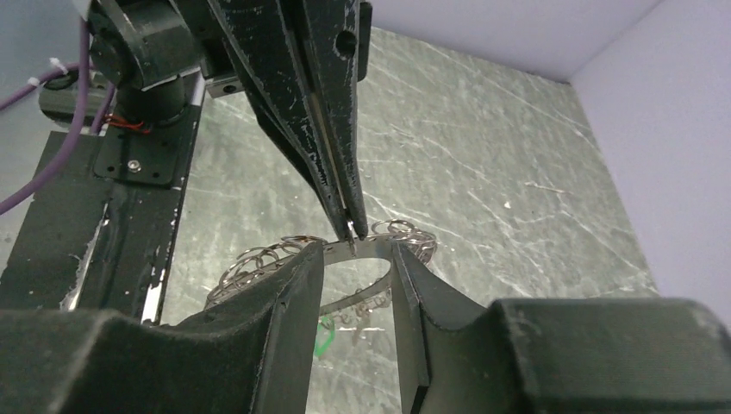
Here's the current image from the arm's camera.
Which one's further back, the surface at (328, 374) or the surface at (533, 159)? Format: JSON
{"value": "surface at (533, 159)"}
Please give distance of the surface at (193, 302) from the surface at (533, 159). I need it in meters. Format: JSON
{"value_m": 0.55}
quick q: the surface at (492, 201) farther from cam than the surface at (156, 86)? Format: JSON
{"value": true}
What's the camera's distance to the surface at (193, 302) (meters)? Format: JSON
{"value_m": 0.35}
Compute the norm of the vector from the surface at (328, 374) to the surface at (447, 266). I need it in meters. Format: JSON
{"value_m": 0.20}
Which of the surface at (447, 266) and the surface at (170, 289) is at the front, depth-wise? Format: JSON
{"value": "surface at (170, 289)"}
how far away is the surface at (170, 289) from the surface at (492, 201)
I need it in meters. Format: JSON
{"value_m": 0.43}
